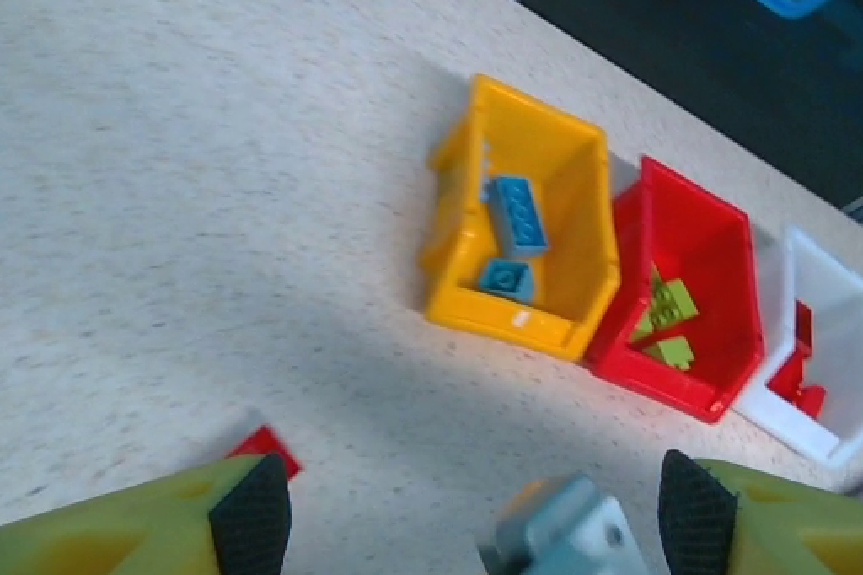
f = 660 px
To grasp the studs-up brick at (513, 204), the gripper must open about 3.8 cm.
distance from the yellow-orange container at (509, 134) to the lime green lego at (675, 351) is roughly 21.3 cm
